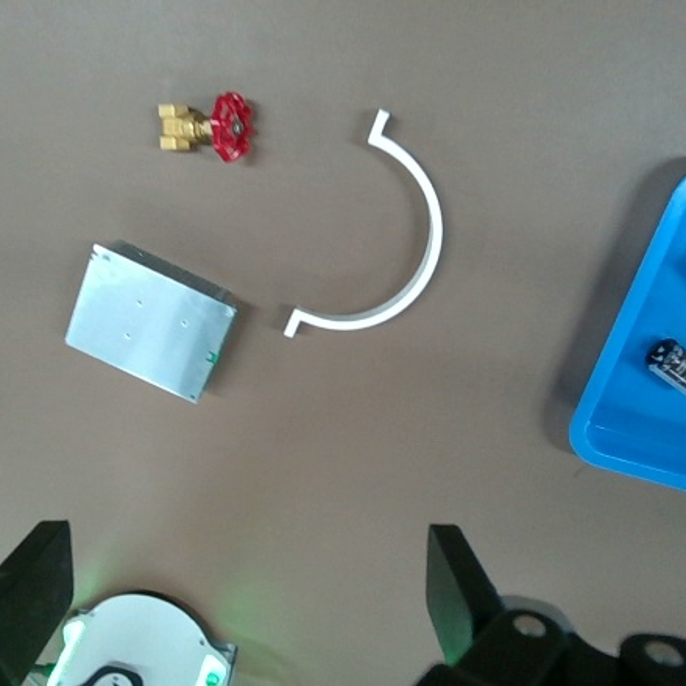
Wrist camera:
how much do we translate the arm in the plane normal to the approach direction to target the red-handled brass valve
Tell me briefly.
Correction is 0.037 meters to the left and 0.184 meters up.
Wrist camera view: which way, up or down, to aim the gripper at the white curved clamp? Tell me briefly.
Up from the camera's view.
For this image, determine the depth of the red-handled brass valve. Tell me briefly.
Its depth is about 0.454 meters.
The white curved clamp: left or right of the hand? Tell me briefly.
Confirmed: right.
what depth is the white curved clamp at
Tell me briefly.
I'd estimate 0.498 meters.
